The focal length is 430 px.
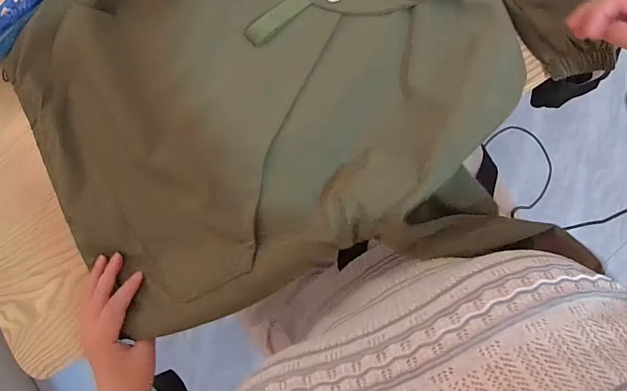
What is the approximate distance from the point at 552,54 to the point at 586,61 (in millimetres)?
35

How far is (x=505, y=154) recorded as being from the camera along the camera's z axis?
1.05 meters

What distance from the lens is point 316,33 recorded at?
0.36 metres

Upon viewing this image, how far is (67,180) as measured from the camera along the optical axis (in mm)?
388

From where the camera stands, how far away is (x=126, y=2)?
0.38m

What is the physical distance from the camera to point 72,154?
38.6 centimetres

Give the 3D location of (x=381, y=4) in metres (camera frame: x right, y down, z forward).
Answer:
(0.058, -0.169, 0.347)

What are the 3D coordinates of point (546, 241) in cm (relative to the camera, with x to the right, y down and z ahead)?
(20.6, 4.7, 34.0)

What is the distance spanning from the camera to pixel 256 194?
1.181 feet

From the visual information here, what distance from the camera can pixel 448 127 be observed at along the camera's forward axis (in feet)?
1.03

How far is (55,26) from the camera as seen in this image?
38.6 centimetres

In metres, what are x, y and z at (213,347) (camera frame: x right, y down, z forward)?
(-0.265, 0.397, 1.037)

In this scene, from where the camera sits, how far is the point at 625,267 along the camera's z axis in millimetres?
984
